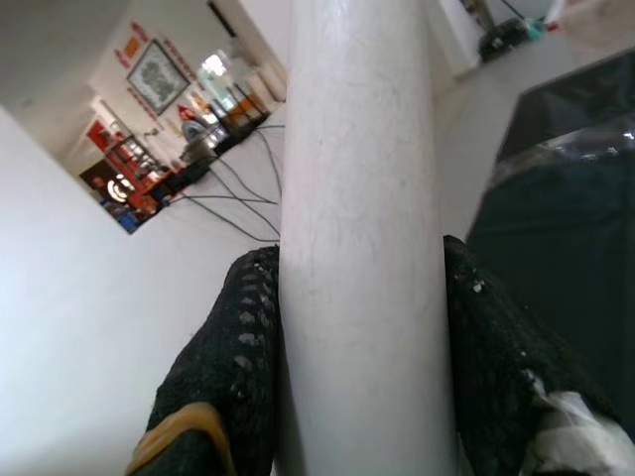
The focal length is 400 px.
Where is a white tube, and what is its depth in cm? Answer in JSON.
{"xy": [367, 409], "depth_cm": 6.6}
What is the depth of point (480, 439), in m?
0.064
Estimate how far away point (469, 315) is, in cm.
6.9
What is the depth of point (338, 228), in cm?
7.3
